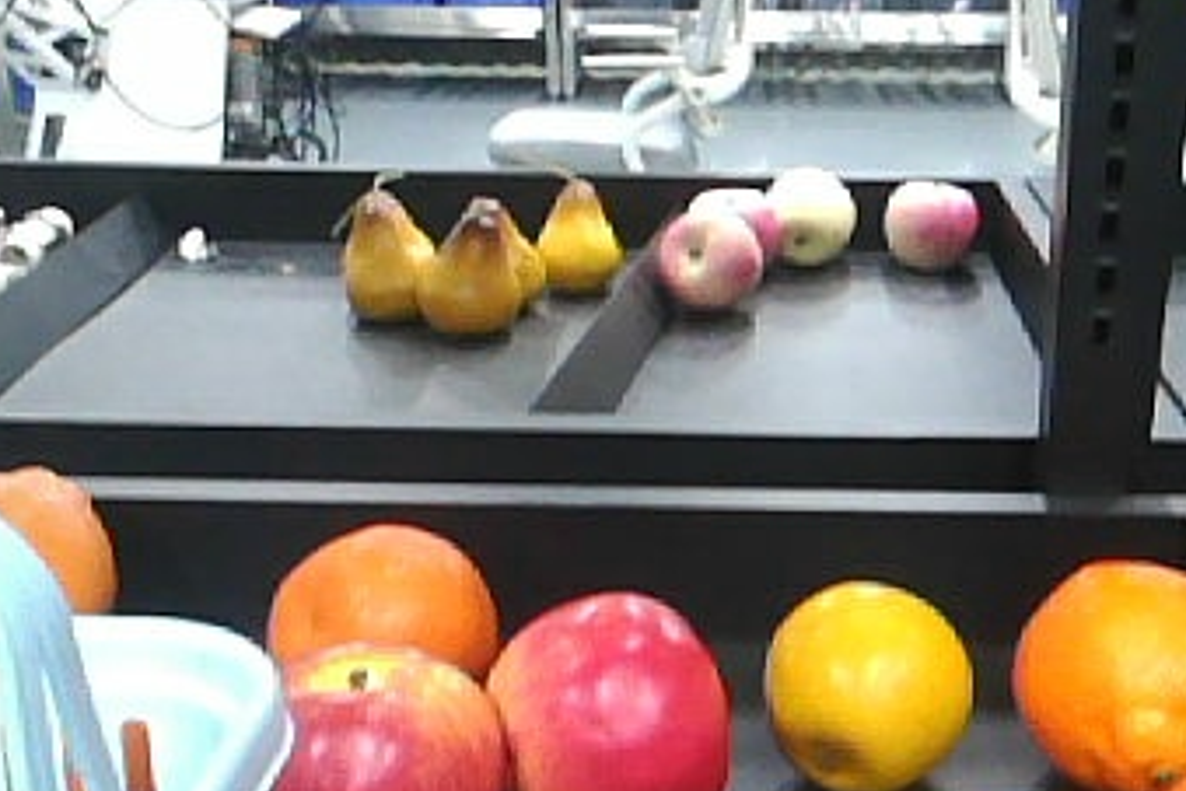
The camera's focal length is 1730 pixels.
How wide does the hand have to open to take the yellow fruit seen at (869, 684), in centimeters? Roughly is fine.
I'd put it at 8 centimeters.
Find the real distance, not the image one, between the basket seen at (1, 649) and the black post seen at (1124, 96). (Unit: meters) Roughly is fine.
Approximately 0.59 meters.
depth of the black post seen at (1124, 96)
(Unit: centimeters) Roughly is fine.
The camera is 78 centimeters from the black post seen at (1124, 96).
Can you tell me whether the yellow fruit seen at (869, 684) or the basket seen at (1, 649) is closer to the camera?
That's the basket.
